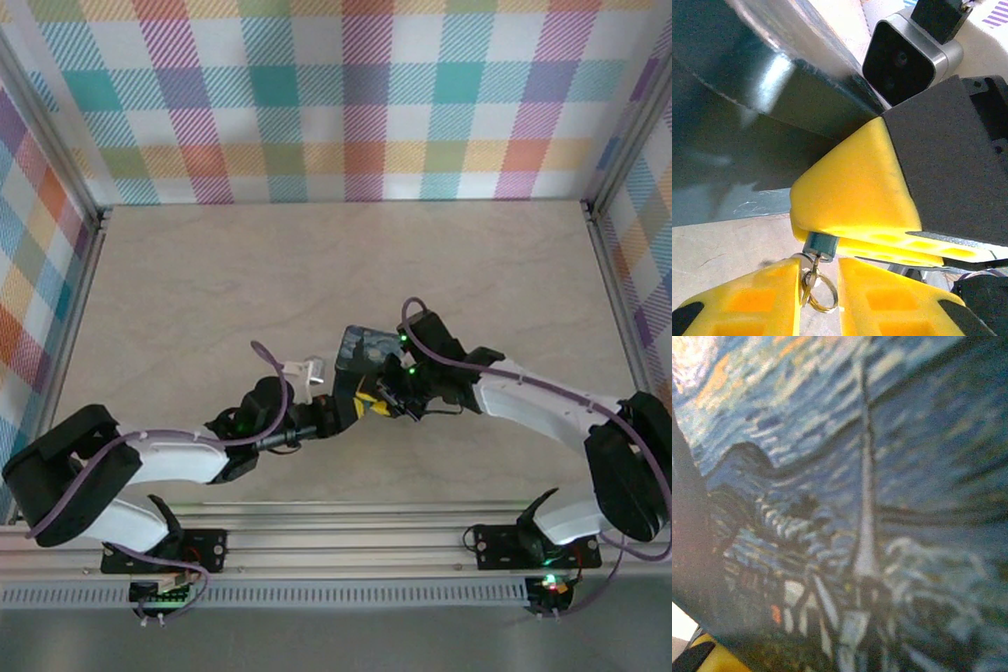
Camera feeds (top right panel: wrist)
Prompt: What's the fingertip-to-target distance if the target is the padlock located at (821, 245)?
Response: I'd put it at 0.012 meters.

